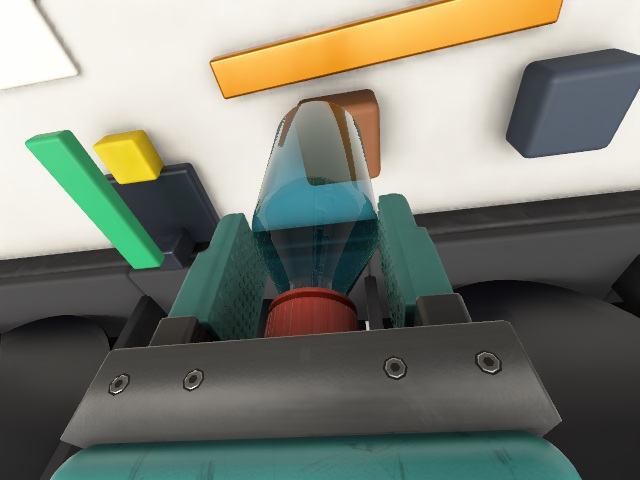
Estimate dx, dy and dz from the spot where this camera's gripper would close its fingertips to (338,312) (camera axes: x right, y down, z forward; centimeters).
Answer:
(0.7, 2.2, -4.6)

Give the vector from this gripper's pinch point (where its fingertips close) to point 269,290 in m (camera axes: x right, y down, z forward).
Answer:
(-0.073, 0.075, 0.298)

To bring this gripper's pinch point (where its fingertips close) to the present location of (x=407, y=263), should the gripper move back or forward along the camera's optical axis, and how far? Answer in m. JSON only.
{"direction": "back", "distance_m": 0.045}

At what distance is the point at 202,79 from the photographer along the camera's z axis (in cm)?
29.3

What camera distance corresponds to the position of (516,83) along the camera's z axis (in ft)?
0.95

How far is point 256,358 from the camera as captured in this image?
6.5 centimetres

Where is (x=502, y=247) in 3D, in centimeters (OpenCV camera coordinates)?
(22.5, 0.9, 36.0)

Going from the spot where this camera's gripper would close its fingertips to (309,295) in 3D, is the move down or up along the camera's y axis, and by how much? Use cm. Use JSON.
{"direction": "down", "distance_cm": 1.8}

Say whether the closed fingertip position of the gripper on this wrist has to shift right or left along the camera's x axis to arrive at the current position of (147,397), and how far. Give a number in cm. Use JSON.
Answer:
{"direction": "left", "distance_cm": 3.5}

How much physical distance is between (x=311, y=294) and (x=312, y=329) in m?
0.01

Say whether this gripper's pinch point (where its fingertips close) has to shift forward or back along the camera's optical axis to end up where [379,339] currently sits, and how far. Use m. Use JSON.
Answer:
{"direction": "back", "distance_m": 0.068}

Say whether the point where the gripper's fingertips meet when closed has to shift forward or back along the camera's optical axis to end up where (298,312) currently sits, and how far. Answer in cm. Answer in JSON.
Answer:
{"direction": "back", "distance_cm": 4.8}

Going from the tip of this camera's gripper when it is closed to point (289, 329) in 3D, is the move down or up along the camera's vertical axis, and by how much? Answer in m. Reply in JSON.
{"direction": "down", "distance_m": 0.026}

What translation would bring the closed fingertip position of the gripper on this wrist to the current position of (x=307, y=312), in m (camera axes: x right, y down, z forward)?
(-0.002, 0.022, -0.048)

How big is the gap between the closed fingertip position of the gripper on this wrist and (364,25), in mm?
216

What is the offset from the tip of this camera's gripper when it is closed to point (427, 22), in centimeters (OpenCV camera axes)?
(9.1, -18.0, 11.2)

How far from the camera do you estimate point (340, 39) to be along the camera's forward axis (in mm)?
253

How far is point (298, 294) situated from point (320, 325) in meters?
0.01

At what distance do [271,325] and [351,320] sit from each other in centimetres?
2.4

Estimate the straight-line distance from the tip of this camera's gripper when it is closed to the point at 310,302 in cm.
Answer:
5.0
